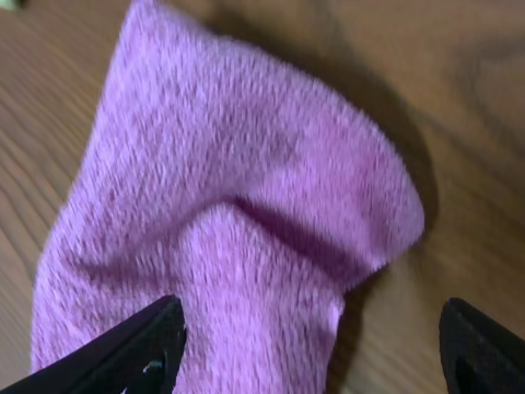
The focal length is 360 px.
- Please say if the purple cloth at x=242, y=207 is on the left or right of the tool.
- Left.
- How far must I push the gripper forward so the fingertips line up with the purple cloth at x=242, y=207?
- 86 millimeters.
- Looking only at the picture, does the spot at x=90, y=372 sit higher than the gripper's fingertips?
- No.
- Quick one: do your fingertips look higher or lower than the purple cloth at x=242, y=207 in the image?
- Lower.
